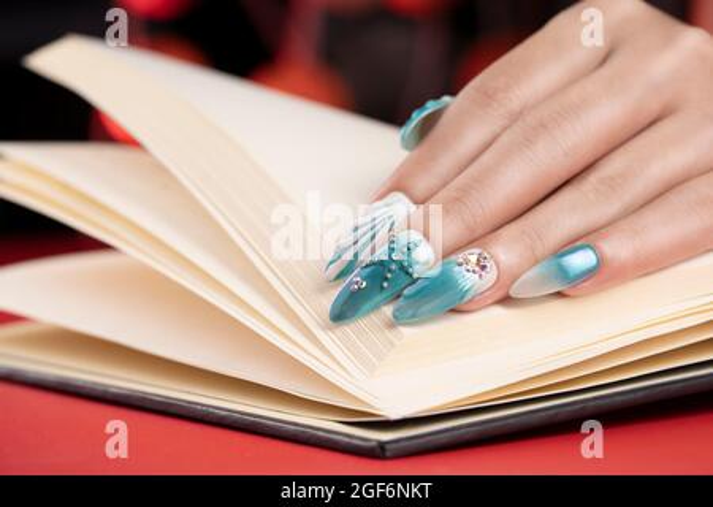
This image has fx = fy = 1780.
Give me the depth of the point at (457, 312).
Estimated at 39.4 centimetres.
Work out how far the point at (425, 431) is from the camera's viewpoint.
36.3 centimetres, roughly.
Less than 20 centimetres between the lens and the manicured nail at (384, 276)? Return a boolean.
False
Guess how far the point at (674, 236) is from the lens.
It's 40.9 centimetres away.
Camera-to-point at (352, 347) range?
About 37.5 centimetres.
Q: distance between the point at (425, 431) and the point at (674, 236)?
Straight line: 8.5 centimetres.
